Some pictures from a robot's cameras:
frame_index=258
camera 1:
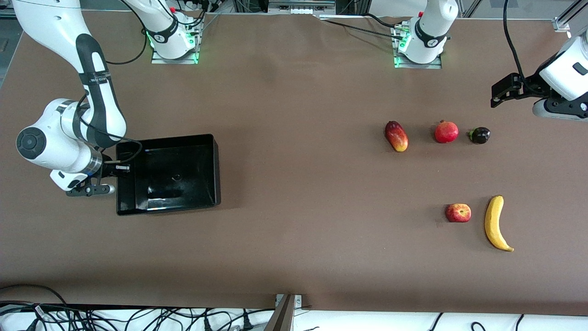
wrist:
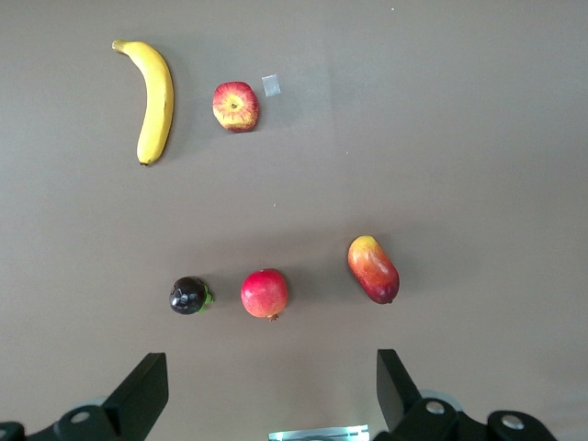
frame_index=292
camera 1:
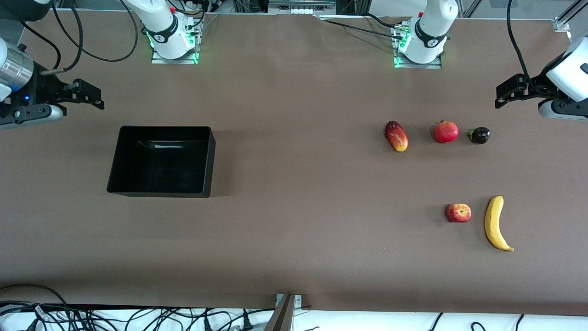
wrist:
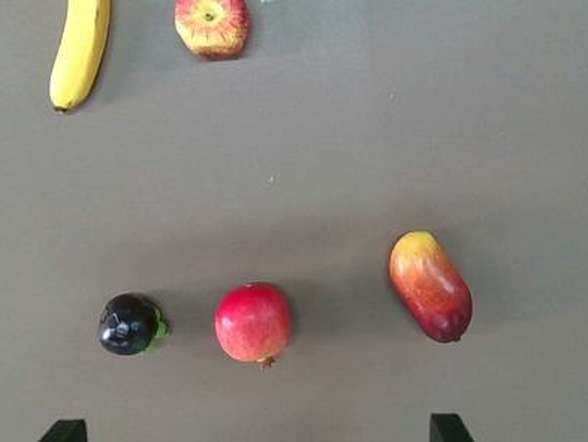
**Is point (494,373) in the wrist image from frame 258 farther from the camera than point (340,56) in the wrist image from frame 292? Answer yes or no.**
Yes

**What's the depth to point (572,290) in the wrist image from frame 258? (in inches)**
Approx. 24.5in

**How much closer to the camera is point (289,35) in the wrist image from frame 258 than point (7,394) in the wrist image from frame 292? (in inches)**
4.9in

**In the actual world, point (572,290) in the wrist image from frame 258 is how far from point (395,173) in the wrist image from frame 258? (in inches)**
Approx. 15.1in

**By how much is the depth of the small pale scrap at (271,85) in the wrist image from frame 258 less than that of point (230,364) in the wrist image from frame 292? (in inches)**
3.5in

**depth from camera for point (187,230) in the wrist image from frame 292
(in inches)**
Approx. 24.4in

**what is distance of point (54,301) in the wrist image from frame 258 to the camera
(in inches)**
Approx. 25.5in

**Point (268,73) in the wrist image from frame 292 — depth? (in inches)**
Approx. 22.8in

